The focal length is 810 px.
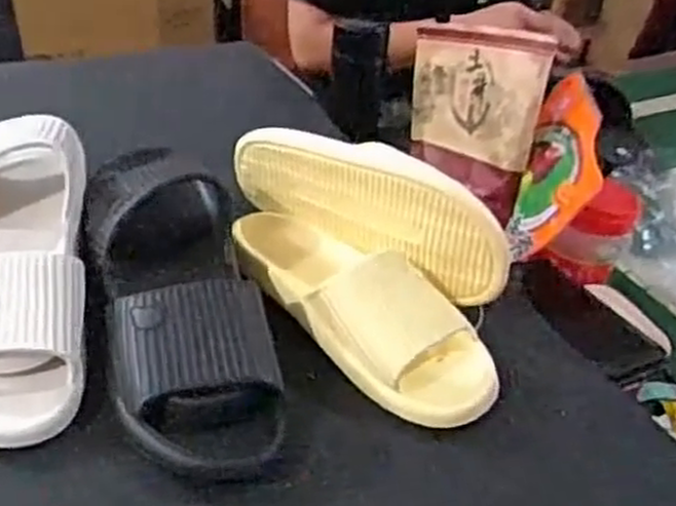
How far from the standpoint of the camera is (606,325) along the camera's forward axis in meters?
0.798

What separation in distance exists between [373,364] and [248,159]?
0.275m

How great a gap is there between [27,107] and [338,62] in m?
0.394

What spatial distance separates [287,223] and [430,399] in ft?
0.804

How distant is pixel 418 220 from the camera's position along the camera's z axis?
2.231 ft

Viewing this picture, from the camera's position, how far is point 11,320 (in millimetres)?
553

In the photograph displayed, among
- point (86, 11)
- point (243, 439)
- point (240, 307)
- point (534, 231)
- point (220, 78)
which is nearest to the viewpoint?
point (243, 439)

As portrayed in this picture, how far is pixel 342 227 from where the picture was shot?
2.399 ft

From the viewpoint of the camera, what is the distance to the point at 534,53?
777 millimetres

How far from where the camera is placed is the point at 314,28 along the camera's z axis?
1380 millimetres

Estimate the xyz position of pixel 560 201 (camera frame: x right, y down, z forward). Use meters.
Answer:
(0.196, -0.044, 0.741)

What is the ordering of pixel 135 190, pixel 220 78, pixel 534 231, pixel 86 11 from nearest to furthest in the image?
pixel 135 190
pixel 534 231
pixel 220 78
pixel 86 11

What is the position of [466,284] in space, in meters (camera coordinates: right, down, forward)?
(0.105, 0.027, 0.671)

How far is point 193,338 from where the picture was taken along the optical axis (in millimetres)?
546

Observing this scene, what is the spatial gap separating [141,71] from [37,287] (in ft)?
1.530

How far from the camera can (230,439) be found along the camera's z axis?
510 millimetres

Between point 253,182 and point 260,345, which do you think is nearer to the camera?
point 260,345

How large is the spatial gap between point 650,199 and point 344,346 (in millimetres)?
677

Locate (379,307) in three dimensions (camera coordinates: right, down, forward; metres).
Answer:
(0.030, 0.041, 0.594)

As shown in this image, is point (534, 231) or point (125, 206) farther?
point (534, 231)

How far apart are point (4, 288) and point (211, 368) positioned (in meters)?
0.163

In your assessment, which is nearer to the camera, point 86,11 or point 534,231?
point 534,231

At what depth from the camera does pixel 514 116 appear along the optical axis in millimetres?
803
